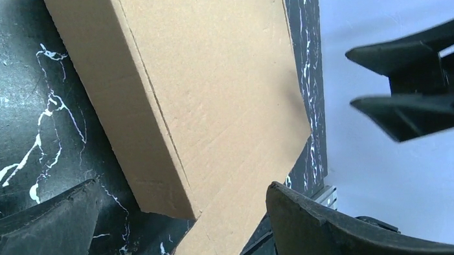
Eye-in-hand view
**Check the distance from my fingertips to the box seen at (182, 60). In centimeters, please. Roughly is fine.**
9 centimeters

